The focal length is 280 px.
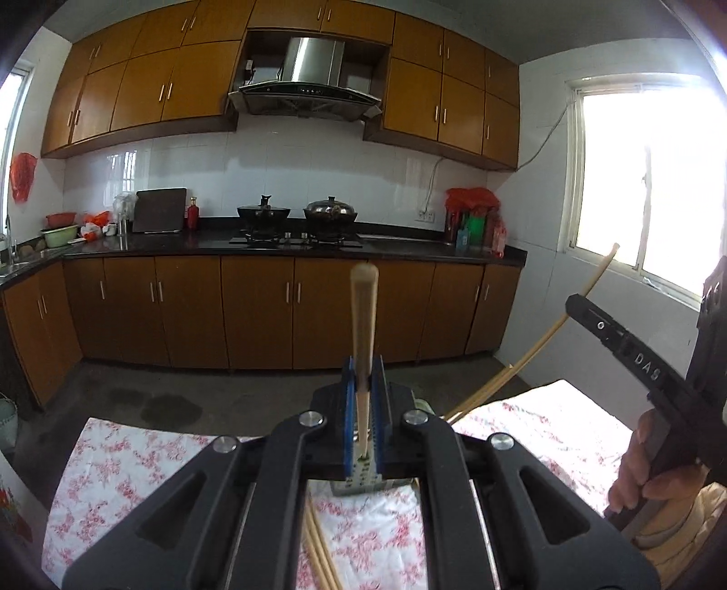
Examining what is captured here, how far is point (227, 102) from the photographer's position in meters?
1.156

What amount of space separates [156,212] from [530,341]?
9.032 ft

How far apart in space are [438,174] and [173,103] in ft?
6.374

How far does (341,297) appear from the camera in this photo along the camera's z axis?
1503 mm

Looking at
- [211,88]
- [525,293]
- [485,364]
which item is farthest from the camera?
[485,364]

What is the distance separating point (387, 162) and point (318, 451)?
2081mm

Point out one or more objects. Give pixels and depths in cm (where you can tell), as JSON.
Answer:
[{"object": "pale green perforated holder", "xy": [361, 481], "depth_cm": 33.3}, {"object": "wooden chopstick", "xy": [364, 327]}, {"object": "floral tablecloth", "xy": [118, 481]}]

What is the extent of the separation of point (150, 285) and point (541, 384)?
2503 millimetres

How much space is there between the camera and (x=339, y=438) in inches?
2.87

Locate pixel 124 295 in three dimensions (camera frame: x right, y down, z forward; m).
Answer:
(-1.312, -0.003, 1.127)

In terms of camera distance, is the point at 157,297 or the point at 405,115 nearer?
the point at 157,297

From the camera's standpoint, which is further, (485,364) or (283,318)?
(485,364)

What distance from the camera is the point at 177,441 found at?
14.19 inches

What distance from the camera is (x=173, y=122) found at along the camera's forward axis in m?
1.097

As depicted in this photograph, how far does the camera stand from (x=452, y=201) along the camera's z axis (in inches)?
78.05

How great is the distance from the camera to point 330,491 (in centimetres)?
34.4

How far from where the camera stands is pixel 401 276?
155.6cm

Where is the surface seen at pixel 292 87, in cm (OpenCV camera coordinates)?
(-36.7, -110.2, 113.9)
